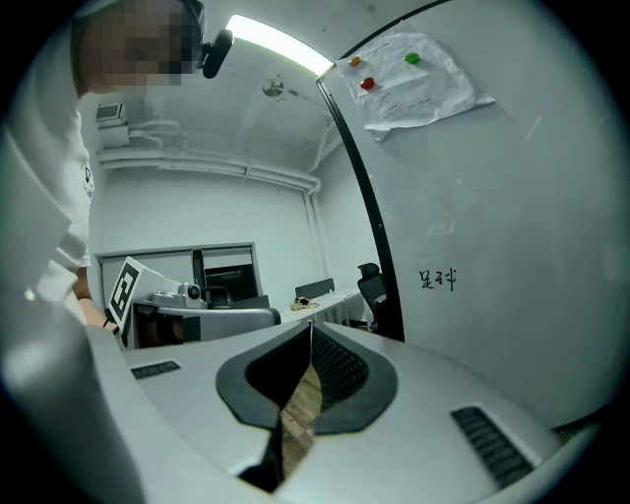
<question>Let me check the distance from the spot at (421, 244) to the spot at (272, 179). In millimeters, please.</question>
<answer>2500 millimeters</answer>
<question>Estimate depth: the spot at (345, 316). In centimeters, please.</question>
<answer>261.9 centimeters</answer>
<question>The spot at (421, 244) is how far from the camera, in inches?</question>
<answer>7.0 inches</answer>
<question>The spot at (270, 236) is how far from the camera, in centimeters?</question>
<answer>226.2 centimeters</answer>
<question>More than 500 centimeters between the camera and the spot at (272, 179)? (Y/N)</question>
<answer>N</answer>
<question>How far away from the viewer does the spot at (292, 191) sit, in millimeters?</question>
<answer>2721 millimeters</answer>
